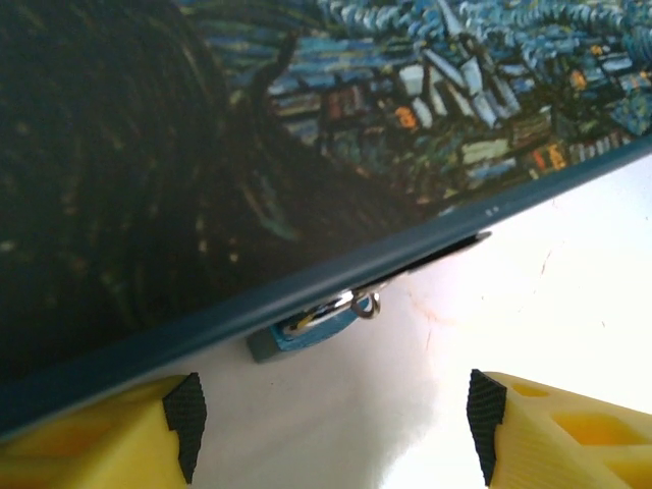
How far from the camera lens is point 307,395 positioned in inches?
4.20

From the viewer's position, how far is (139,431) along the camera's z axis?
0.066 meters

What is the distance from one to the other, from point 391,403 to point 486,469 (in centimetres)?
3.4

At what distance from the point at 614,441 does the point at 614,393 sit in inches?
4.13

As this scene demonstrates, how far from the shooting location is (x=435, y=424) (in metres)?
0.118

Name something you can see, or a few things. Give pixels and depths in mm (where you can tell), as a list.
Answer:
- silvery ring (366, 303)
- desk (550, 295): 151 mm
- small blue-green padlock (304, 336)
- painted tin (153, 163)

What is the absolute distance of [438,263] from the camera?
0.135m

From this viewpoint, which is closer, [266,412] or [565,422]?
[565,422]

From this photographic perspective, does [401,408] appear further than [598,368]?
No

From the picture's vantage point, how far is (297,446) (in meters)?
0.102

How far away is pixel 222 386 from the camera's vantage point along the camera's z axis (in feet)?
0.327

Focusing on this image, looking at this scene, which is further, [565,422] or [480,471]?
[480,471]

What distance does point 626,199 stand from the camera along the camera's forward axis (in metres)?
0.188

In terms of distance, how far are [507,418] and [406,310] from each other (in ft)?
0.177

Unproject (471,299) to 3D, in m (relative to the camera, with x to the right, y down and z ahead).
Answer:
(0.049, 0.019, 0.136)

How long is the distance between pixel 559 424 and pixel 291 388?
0.062 meters

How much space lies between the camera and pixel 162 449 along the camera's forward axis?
0.243ft

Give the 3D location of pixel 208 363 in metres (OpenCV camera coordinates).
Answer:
(-0.030, 0.030, 0.100)
